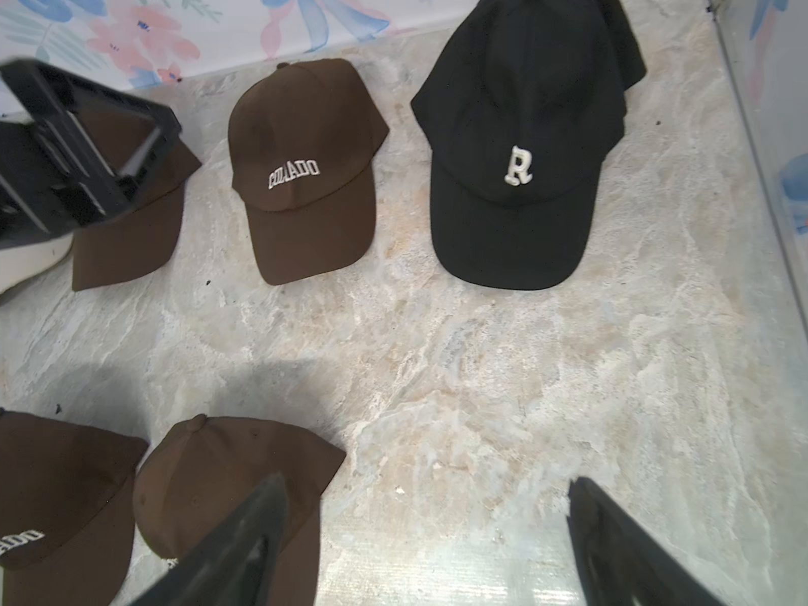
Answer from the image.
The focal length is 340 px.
If the black cap near (519, 102) were in the middle of the frame, which direction, right or left, would the camera turn to put the brown cap near (307, 127) there instead?

left

Reading this photo left to right like a line of text, which comes first, the brown cap near (307, 127) or the black cap near (519, 102)?

the brown cap

Which side, right or left, should the arm veer to deliberately nudge the fabric near (216, 455)?

left

